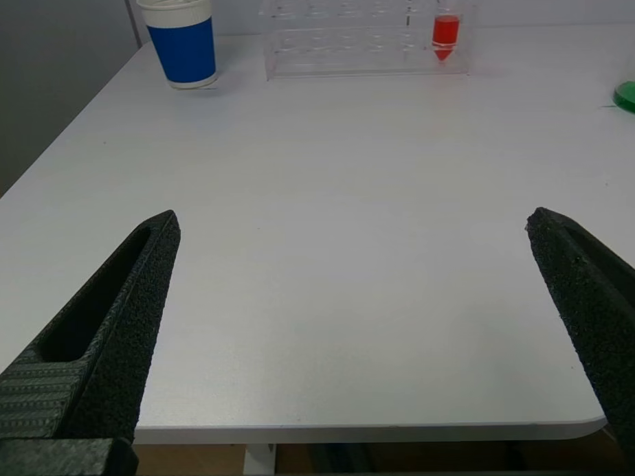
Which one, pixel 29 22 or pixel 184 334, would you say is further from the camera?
pixel 29 22

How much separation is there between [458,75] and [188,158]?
0.315 meters

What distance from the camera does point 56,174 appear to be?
39.1cm

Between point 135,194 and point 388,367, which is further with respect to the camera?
point 135,194

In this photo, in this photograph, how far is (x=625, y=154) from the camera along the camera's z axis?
0.365 m

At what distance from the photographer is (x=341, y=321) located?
257 millimetres

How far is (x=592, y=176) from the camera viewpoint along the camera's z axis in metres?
0.345

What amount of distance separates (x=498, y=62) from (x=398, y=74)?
122mm

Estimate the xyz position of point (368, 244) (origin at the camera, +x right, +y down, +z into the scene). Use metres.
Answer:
(0.035, 0.005, 0.303)

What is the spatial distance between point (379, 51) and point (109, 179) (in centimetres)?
33.7

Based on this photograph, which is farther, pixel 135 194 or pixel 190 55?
pixel 190 55

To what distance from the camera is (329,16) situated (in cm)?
59.4

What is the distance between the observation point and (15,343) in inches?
10.21

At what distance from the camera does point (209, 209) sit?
34.2 centimetres

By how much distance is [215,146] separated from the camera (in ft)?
1.347

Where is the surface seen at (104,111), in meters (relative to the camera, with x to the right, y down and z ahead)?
(-0.231, -0.137, 0.480)

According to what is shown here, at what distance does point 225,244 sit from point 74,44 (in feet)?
2.206

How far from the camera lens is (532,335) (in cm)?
24.2

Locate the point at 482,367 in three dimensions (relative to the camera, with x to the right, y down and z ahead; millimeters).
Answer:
(86, 67, 229)

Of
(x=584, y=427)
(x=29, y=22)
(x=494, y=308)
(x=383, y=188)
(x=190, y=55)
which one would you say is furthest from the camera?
(x=29, y=22)

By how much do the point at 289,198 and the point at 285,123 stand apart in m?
0.121

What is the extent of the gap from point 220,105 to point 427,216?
0.270 m

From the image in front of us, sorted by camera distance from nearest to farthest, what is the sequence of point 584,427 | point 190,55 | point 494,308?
point 584,427
point 494,308
point 190,55
